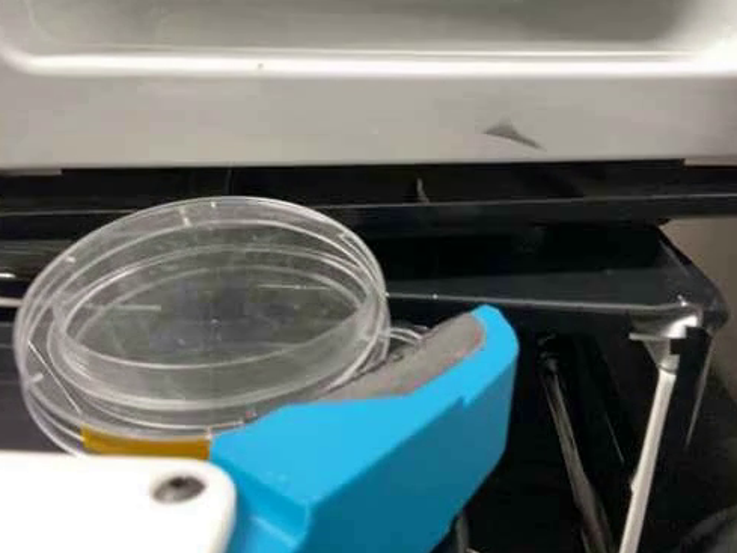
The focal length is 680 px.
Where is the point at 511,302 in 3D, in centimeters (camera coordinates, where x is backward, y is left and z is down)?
(-24.1, -5.1, 0.9)

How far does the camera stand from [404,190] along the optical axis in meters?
0.254

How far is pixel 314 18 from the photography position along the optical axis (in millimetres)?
424

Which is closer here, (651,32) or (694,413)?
(694,413)

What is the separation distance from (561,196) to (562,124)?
0.027 metres

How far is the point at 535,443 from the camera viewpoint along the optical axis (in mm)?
403

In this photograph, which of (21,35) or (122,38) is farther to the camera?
(122,38)

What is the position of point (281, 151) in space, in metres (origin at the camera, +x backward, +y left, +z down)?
(-0.235, 0.030, -0.044)

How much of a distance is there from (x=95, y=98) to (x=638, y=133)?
19.2cm

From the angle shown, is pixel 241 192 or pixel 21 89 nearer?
pixel 21 89

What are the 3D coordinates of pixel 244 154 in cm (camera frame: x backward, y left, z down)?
(-23.4, 4.3, -4.2)

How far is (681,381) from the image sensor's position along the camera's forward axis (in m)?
0.244

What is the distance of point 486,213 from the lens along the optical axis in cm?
24.1

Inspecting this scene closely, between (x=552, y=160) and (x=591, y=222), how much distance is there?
27 mm

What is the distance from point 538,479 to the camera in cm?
38.0

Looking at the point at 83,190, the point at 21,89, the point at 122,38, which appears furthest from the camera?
the point at 122,38

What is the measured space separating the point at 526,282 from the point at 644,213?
0.051 m

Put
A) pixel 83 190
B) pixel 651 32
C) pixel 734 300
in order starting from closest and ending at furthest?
1. pixel 83 190
2. pixel 651 32
3. pixel 734 300

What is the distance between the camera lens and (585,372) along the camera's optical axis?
39.1 cm

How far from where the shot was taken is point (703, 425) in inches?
13.59

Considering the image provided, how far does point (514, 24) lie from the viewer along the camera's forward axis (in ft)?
1.398

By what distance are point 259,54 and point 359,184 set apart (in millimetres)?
58

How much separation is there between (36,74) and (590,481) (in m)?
0.324
